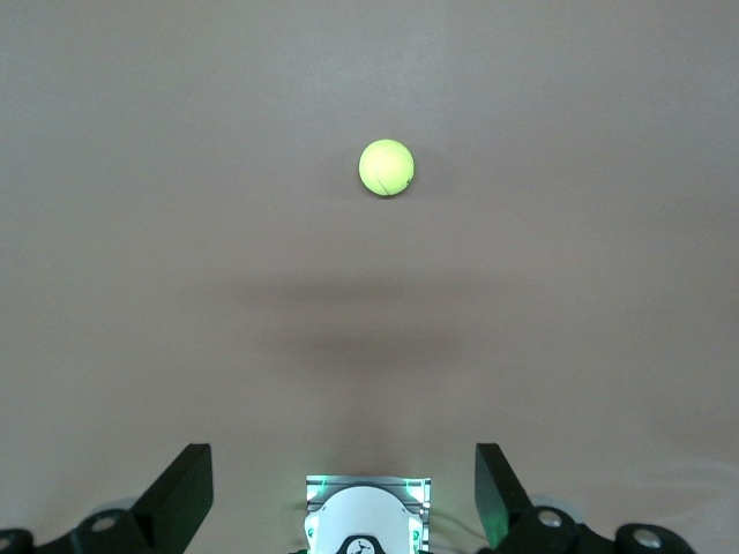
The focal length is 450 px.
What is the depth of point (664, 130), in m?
0.552
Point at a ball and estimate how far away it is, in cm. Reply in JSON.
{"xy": [386, 167], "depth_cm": 51.7}
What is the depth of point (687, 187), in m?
0.569
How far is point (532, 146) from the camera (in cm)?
55.9
